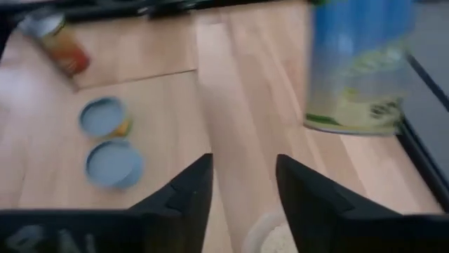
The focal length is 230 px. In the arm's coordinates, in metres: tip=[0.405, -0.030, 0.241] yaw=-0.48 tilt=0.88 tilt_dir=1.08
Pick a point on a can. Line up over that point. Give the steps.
Can: pixel (359, 81)
Where the gripper would land: (230, 225)
Offset right in the image ≈ 0.078 m
Offset up in the image ≈ 0.063 m
Image right, in the arm's axes = (cos(yaw), sin(yaw)) = (cos(-0.48), sin(-0.48)) = (0.887, -0.462)
Image up, in the arm's axes = (-sin(yaw), cos(yaw)) = (0.462, 0.887)
Move = offset right × image right + offset up × image up = 0.078 × (0.887, -0.462) + 0.063 × (0.462, 0.887) = (0.098, 0.020) m
New position = tip + move = (0.405, -0.030) + (0.098, 0.020) = (0.503, -0.010) m
Distance to move = √(0.098² + 0.020²) = 0.100 m
Lined up before moving (within 0.02 m)? 0.100 ≥ 0.02, so no
